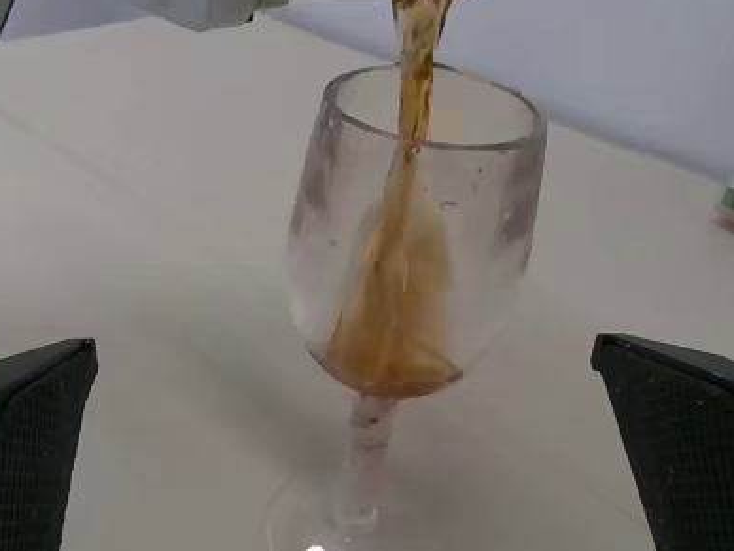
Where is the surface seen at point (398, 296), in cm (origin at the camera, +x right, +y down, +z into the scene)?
(0.8, 0.6, 20.4)

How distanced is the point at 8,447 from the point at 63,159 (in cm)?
48.0

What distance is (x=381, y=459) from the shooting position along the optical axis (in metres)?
0.275

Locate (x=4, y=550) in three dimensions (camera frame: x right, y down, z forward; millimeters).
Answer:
(-34, 26, 66)

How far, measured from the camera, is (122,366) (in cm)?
33.1

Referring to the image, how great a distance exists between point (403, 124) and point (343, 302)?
5.1cm

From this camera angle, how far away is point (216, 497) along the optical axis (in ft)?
0.916

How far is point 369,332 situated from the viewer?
211 mm

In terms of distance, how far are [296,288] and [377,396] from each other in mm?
43

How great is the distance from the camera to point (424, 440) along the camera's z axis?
1.058ft

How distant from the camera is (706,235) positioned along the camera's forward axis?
54.4 cm

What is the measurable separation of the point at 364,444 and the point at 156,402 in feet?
0.339

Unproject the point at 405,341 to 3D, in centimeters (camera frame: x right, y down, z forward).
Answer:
(1.0, 1.9, 21.2)

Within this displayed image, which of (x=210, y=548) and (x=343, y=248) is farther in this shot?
(x=210, y=548)

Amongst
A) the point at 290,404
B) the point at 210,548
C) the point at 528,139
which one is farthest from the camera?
the point at 290,404

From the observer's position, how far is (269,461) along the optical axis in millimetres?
298

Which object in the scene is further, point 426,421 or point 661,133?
point 661,133

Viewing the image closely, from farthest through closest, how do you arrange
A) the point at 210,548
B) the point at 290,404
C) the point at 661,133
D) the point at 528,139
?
the point at 661,133, the point at 290,404, the point at 210,548, the point at 528,139

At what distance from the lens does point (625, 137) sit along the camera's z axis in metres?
0.664

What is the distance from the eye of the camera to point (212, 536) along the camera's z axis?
264mm

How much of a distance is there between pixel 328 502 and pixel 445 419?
7.4cm

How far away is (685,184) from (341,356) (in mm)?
481

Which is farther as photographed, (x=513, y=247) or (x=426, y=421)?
(x=426, y=421)
